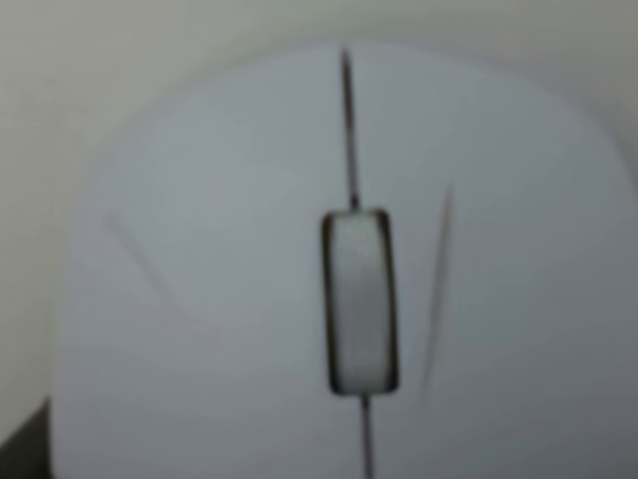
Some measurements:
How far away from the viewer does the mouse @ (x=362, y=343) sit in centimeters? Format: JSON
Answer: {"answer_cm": 9.1}
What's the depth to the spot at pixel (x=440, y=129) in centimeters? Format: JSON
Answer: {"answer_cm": 9.3}
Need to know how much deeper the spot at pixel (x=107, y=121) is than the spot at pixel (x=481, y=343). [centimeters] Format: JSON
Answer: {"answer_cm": 2.1}
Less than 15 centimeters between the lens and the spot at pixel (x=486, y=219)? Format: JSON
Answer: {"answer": true}
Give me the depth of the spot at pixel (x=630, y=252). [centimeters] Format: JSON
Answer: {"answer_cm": 9.4}
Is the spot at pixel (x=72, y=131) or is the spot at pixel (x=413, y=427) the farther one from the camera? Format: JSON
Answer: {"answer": "spot at pixel (x=72, y=131)"}
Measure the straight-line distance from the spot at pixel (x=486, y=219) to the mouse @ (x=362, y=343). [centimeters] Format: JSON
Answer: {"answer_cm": 1.6}
